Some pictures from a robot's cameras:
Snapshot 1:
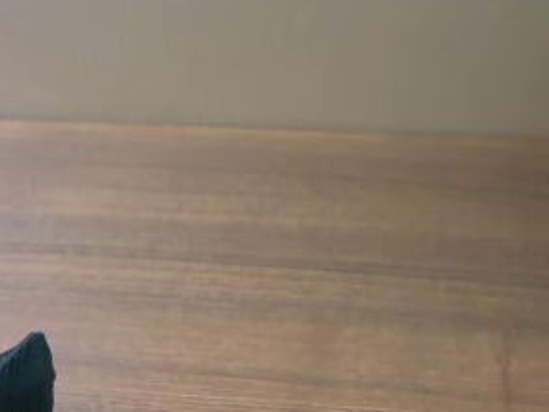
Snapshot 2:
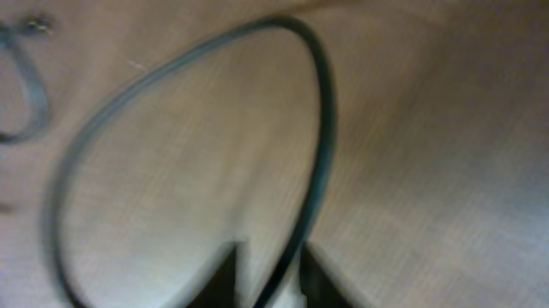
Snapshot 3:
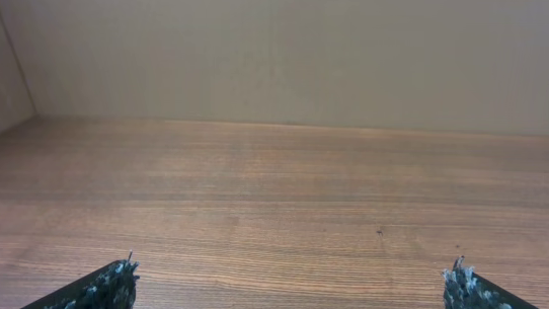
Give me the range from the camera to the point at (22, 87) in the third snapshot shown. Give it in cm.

I'd estimate 64.2 centimeters.

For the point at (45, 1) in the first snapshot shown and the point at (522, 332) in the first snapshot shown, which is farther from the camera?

The more distant is the point at (45, 1) in the first snapshot shown.

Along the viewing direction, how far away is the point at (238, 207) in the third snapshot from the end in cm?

Estimated at 50.8 centimeters.

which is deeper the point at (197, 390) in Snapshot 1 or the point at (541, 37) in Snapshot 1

Farther: the point at (541, 37) in Snapshot 1

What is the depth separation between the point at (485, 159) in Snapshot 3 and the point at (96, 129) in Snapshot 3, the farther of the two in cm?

Estimated 10.8 centimeters.

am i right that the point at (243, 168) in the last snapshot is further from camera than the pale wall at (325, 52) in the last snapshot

No

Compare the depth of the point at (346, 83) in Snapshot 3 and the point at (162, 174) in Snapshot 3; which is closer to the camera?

That would be the point at (162, 174) in Snapshot 3.

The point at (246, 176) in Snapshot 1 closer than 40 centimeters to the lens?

No

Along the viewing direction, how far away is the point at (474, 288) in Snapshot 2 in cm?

That's 12.8 centimeters.

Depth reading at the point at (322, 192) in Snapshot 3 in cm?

Maybe 42.7 centimeters.

